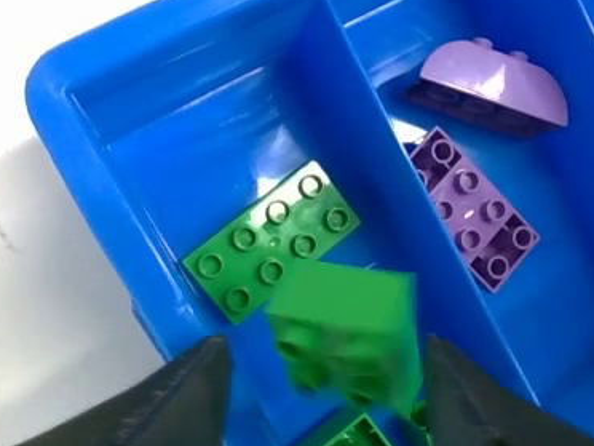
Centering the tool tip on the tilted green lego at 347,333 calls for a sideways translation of 0.6 cm right.
